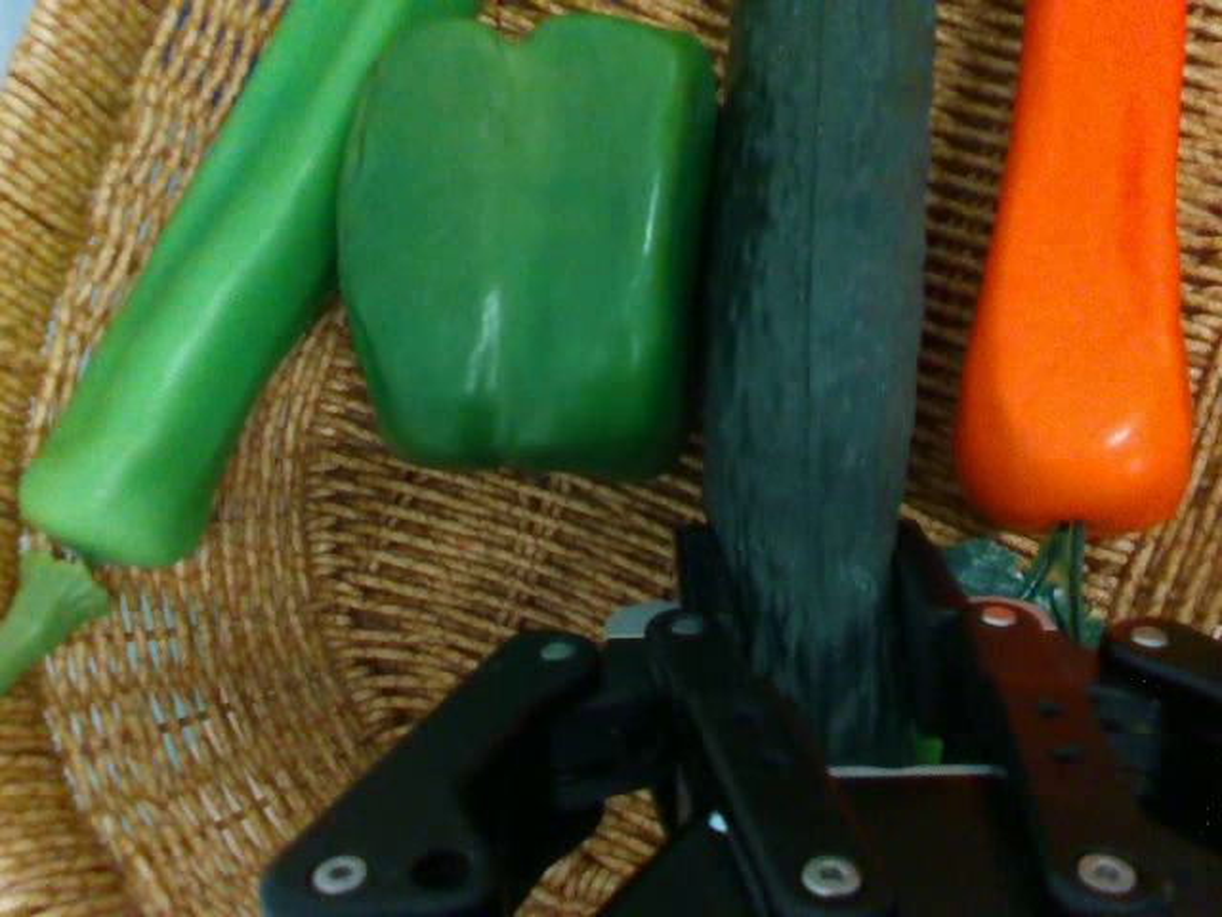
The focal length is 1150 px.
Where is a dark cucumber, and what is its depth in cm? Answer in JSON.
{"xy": [816, 243], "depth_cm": 17.5}
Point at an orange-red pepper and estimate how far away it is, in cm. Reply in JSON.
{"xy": [1075, 411], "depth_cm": 19.4}
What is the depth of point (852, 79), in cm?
17.7
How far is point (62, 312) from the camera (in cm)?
22.8
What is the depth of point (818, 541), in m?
0.172
